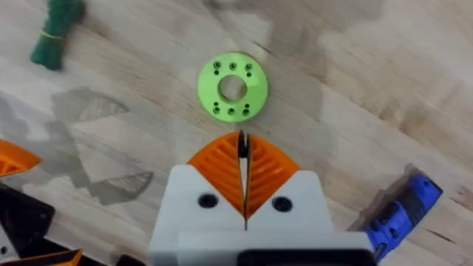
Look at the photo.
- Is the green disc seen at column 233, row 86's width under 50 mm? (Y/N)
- N
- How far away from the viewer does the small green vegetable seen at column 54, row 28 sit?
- 318 mm
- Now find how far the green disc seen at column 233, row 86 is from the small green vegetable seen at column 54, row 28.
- 223 mm
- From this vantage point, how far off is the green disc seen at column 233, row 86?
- 358 mm
